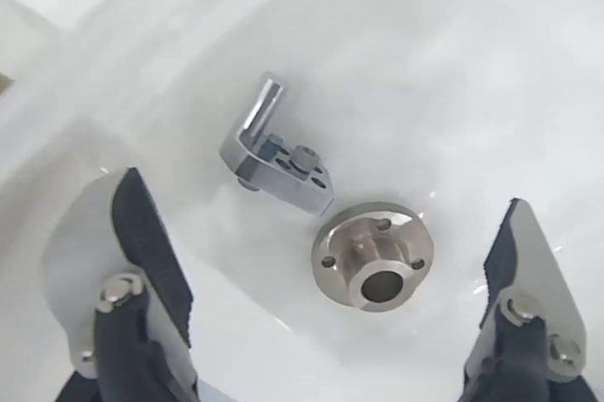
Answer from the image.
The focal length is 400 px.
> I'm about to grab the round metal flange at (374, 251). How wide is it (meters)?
0.052 m
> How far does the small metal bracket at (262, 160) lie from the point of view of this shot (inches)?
5.4 in
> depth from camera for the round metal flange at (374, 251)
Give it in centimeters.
16.5 cm
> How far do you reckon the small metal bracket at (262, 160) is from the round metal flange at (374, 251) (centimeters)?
6.3 cm
